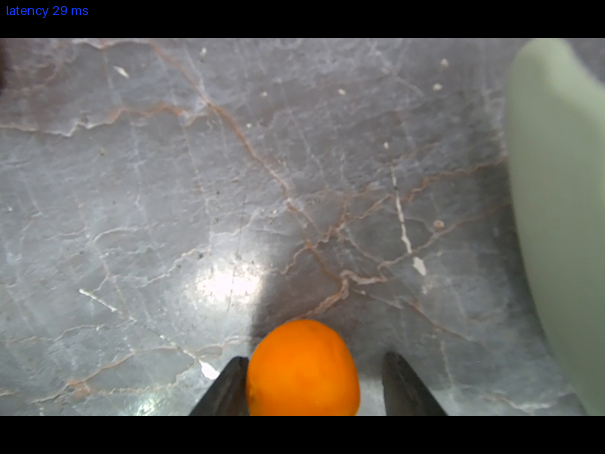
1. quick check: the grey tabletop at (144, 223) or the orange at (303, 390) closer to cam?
The orange.
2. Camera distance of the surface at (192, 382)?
Roughly 11.3cm.
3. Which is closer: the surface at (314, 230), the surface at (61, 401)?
The surface at (314, 230).
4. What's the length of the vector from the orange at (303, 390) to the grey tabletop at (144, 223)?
Roughly 7.0cm.
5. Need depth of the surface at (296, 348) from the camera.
Roughly 7.9cm.
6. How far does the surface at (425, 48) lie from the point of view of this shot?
Roughly 6.6cm.
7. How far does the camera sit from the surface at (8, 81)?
Roughly 8.7cm.
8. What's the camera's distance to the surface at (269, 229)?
Roughly 8.8cm.
